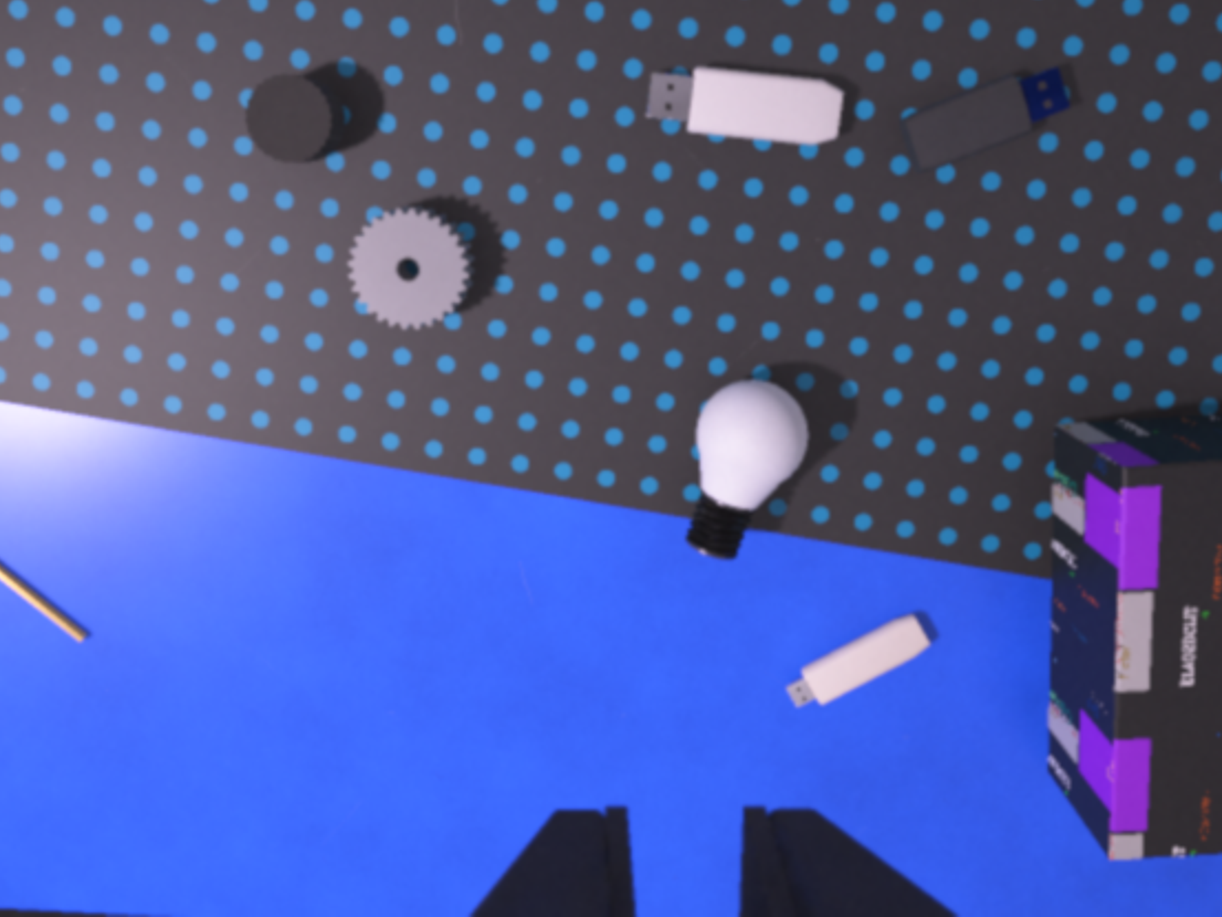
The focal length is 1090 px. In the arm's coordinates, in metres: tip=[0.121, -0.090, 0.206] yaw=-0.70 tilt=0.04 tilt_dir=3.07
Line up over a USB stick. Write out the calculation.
USB stick: pixel (982, 118)
Where the gripper would land: (633, 364)
Offset right in the image ≈ 0.096 m
Offset up in the image ≈ 0.071 m
Image right, in the arm's axes = (cos(yaw), sin(yaw)) = (cos(-0.70), sin(-0.70)) = (0.765, -0.644)
Image up, in the arm's axes = (-sin(yaw), cos(yaw)) = (0.644, 0.765)
Move = offset right * image right + offset up * image up = 0.096 * (0.765, -0.644) + 0.071 * (0.644, 0.765) = (0.119, -0.008) m
Goal = tip + move = (0.121, -0.090) + (0.119, -0.008) = (0.240, -0.098) m
Distance to move = sqrt(0.119^2 + (-0.008)^2) = 0.119 m
Already lined up (within 0.02 m)? 0.119 >= 0.02, so no
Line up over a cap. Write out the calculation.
Cap: pixel (295, 118)
Where the gripper would land: (633, 364)
Offset right in the image ≈ -0.093 m
Offset up in the image ≈ 0.070 m
Image right, in the arm's axes = (cos(yaw), sin(yaw)) = (cos(-0.70), sin(-0.70)) = (0.765, -0.644)
Image up, in the arm's axes = (-sin(yaw), cos(yaw)) = (0.644, 0.765)
Move = offset right * image right + offset up * image up = -0.093 * (0.765, -0.644) + 0.070 * (0.644, 0.765) = (-0.026, 0.113) m
Goal = tip + move = (0.121, -0.090) + (-0.026, 0.113) = (0.095, 0.023) m
Distance to move = sqrt((-0.026)^2 + 0.113^2) = 0.116 m
Already lined up (within 0.02 m)? 0.116 >= 0.02, so no
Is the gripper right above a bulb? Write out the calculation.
Bulb: pixel (743, 460)
Where the gripper would land: (633, 364)
Offset right in the image ≈ 0.031 m
Offset up in the image ≈ -0.021 m
Image right, in the arm's axes = (cos(yaw), sin(yaw)) = (cos(-0.70), sin(-0.70)) = (0.765, -0.644)
Image up, in the arm's axes = (-sin(yaw), cos(yaw)) = (0.644, 0.765)
Move = offset right * image right + offset up * image up = 0.031 * (0.765, -0.644) + (-0.021) * (0.644, 0.765) = (0.010, -0.036) m
Goal = tip + move = (0.121, -0.090) + (0.010, -0.036) = (0.131, -0.126) m
Distance to move = sqrt(0.010^2 + (-0.036)^2) = 0.037 m
Lined up (within 0.02 m)? 0.037 >= 0.02, so no
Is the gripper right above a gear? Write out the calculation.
Gear: pixel (390, 270)
Where the gripper would land: (633, 364)
Offset right in the image ≈ -0.069 m
Offset up in the image ≈ 0.028 m
Image right, in the arm's axes = (cos(yaw), sin(yaw)) = (cos(-0.70), sin(-0.70)) = (0.765, -0.644)
Image up, in the arm's axes = (-sin(yaw), cos(yaw)) = (0.644, 0.765)
Move = offset right * image right + offset up * image up = -0.069 * (0.765, -0.644) + 0.028 * (0.644, 0.765) = (-0.035, 0.066) m
Goal = tip + move = (0.121, -0.090) + (-0.035, 0.066) = (0.086, -0.024) m
Distance to move = sqrt((-0.035)^2 + 0.066^2) = 0.075 m
Lined up (within 0.02 m)? 0.075 >= 0.02, so no
